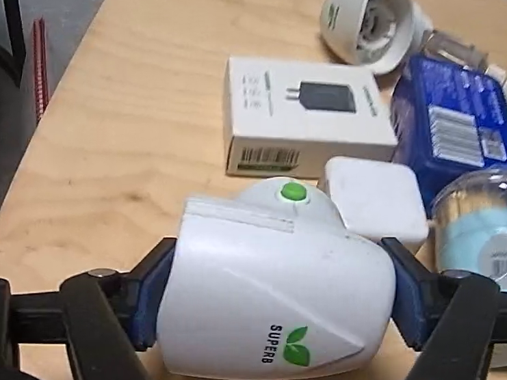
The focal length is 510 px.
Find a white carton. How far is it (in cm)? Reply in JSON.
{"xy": [292, 114], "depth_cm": 22.0}
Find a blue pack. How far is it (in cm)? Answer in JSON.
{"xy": [448, 111], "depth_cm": 23.3}
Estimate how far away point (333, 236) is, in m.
0.124
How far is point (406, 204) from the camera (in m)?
0.191
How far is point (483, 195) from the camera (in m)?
0.182
